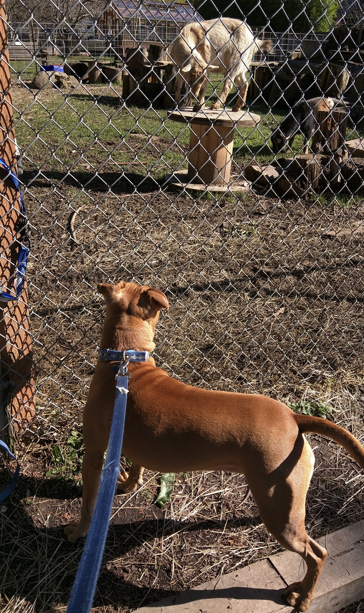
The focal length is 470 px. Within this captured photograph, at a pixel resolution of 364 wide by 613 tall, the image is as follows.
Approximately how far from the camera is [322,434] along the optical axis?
201cm

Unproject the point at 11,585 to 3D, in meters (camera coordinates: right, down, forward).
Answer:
(-0.77, 1.26, 2.11)

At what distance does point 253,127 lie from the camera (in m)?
8.16

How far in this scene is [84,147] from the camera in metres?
8.35

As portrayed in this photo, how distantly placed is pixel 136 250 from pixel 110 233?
52 centimetres

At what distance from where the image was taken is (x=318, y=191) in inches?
286

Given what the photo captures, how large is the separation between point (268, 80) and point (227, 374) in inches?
629

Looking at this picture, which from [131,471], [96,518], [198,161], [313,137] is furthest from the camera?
[313,137]

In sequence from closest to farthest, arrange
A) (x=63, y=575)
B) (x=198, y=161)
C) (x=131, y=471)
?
(x=63, y=575) → (x=131, y=471) → (x=198, y=161)

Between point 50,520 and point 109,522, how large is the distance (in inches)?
11.9

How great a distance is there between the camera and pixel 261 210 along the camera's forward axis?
6430 millimetres

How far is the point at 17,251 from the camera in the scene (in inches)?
98.0

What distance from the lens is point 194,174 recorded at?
21.8ft

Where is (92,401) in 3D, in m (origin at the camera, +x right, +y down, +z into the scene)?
(-0.41, 0.44, 2.16)

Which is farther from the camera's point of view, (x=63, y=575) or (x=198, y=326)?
(x=198, y=326)

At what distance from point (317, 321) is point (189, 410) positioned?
2.36 meters

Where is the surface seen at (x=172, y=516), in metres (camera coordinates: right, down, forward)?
(-0.05, 1.14, 2.54)

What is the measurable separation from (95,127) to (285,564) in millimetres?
9122

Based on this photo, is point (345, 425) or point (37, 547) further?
point (345, 425)

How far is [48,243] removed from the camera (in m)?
4.91

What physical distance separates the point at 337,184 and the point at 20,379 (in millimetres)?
6015

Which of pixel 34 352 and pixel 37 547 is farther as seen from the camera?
pixel 34 352

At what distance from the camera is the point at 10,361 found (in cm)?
255
